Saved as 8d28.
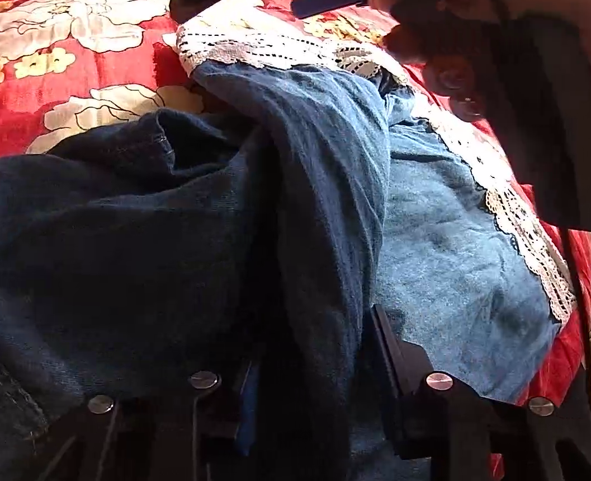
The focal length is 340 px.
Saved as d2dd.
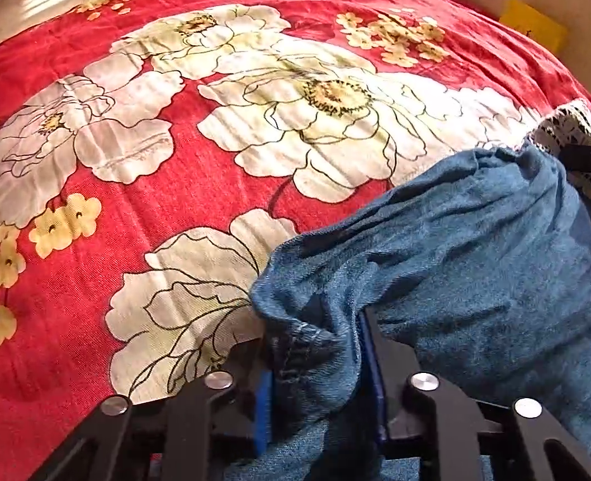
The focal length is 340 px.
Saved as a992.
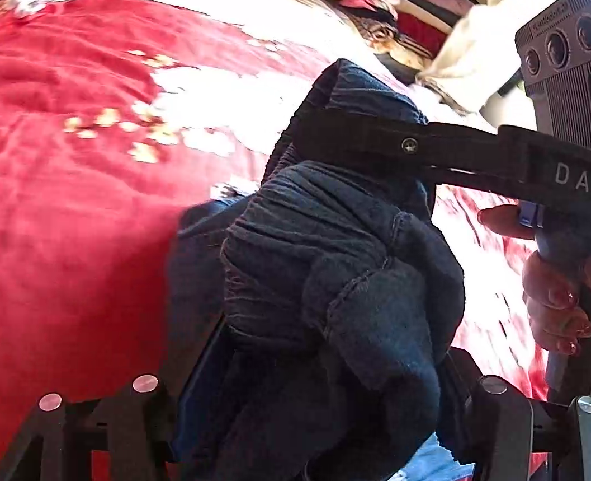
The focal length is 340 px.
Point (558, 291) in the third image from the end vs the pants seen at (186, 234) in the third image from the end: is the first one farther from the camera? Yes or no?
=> yes
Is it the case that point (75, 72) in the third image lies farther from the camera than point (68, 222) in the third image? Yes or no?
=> yes
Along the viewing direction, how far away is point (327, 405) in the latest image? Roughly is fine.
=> 0.08 m
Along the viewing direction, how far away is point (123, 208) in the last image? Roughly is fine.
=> 0.21 m
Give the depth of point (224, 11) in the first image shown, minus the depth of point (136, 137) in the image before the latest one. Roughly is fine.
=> 0.09 m
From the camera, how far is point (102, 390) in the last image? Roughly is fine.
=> 0.14 m
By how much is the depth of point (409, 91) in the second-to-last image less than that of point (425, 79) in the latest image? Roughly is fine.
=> 1.34 m
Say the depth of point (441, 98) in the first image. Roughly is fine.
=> 0.30 m
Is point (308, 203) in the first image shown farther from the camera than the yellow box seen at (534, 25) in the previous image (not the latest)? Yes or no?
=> no
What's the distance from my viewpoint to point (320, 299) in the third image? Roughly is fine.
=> 0.08 m
